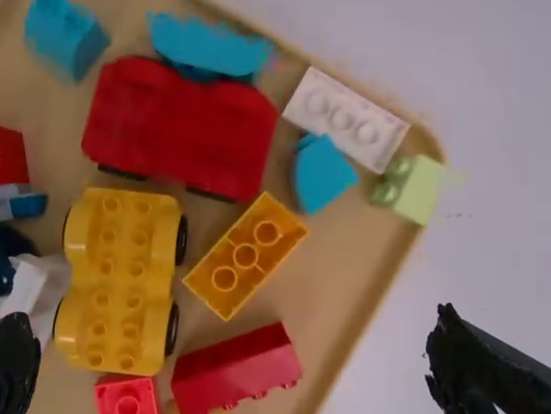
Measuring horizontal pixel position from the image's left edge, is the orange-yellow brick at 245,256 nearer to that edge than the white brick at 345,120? Yes
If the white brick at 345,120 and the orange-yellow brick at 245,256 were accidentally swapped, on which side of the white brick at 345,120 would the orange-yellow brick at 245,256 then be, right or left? Right
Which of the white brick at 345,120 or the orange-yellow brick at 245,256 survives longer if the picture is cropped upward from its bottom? The white brick
